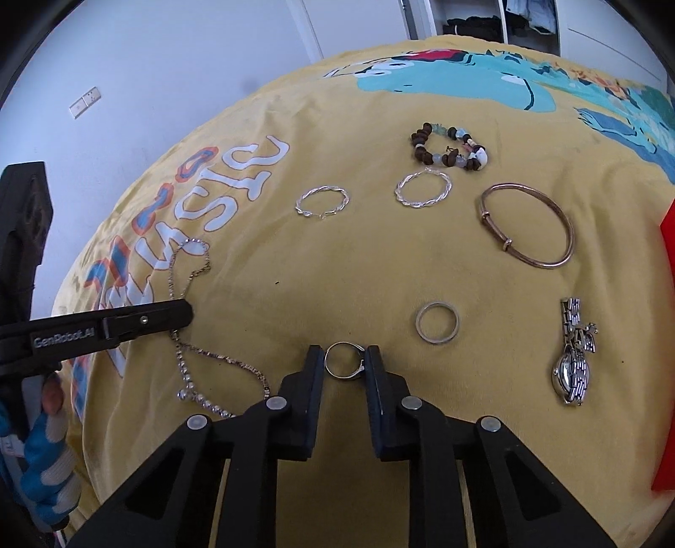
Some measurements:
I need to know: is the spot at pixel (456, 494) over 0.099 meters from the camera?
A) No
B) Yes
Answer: A) No
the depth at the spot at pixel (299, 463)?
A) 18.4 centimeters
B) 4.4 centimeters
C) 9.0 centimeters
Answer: C) 9.0 centimeters
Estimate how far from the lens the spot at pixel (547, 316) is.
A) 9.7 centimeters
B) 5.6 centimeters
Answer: A) 9.7 centimeters
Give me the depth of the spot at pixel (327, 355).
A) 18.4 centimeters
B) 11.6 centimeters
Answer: B) 11.6 centimeters
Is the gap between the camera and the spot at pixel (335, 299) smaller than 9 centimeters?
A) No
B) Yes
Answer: A) No
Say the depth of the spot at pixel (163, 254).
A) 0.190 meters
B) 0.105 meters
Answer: A) 0.190 meters
